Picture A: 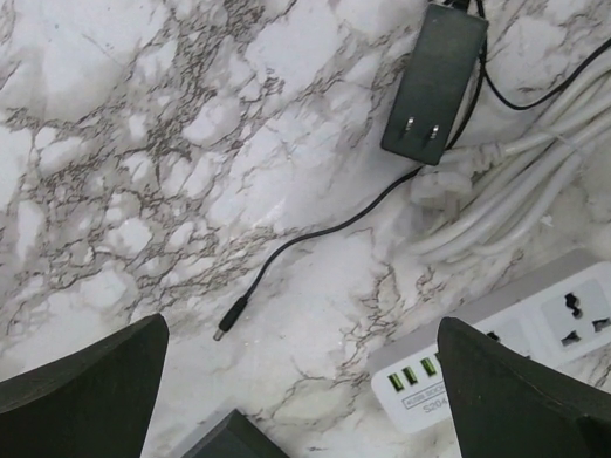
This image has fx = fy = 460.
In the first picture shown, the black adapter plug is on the right.
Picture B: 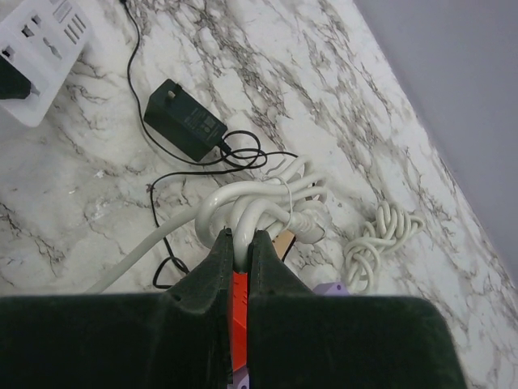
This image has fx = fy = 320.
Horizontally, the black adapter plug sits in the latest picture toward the left.
